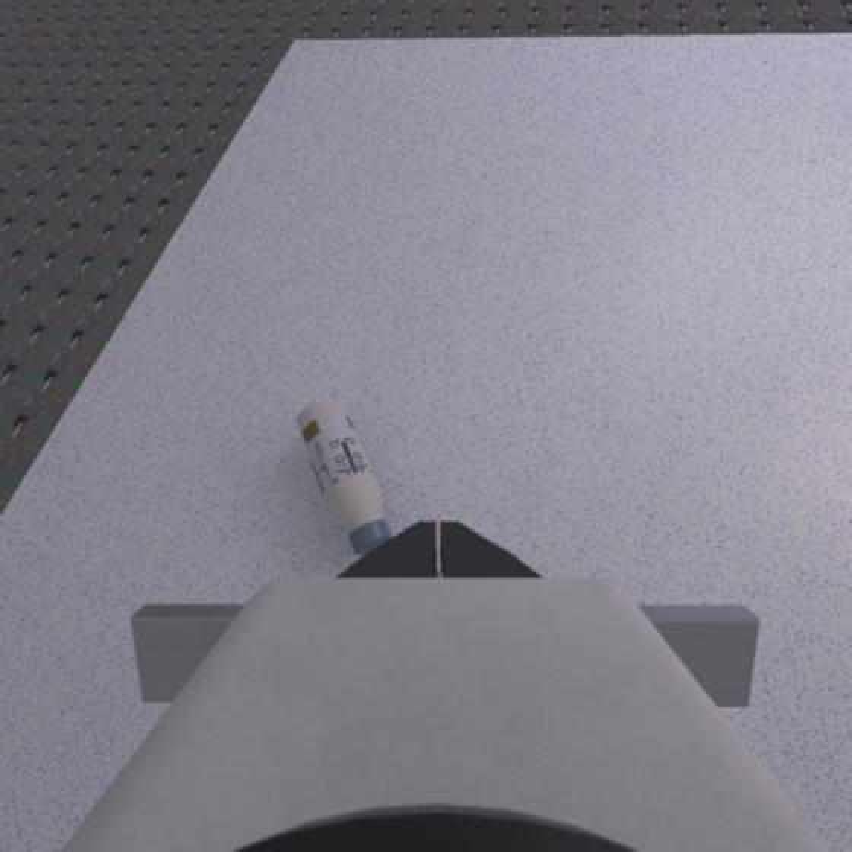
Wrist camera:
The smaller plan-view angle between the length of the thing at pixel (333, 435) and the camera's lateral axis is 65°.
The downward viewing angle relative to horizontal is 64°.
